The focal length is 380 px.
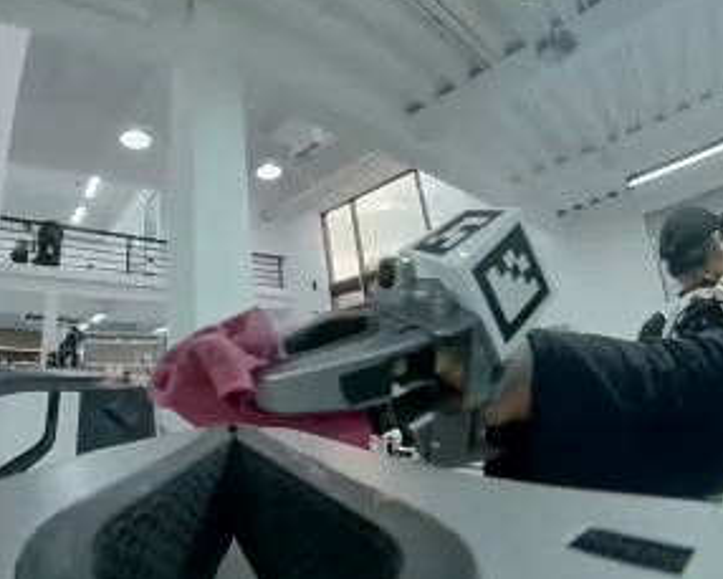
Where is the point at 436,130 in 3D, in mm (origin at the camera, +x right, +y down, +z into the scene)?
(533, -1030, 2498)

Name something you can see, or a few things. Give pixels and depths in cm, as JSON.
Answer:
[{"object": "cloth", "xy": [216, 370], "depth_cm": 17.5}]

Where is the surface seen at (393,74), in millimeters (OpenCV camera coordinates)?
(251, -1262, 2147)

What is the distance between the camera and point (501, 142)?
3193mm

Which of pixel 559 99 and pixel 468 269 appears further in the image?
pixel 559 99

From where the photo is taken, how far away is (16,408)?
37.78 inches

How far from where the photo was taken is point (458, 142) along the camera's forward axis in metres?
3.069

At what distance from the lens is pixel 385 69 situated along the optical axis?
2.081 meters

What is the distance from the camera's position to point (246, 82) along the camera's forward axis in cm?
159.9

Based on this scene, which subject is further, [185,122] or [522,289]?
[185,122]

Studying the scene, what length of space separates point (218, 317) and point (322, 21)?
5.001ft

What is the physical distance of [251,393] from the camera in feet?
0.594

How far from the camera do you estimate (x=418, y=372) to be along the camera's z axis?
9.11 inches

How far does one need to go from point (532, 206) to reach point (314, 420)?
483.8cm

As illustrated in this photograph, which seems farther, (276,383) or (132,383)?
(132,383)

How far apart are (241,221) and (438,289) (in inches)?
44.65

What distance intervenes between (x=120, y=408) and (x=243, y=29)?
68.92 inches

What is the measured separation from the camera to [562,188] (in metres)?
4.038
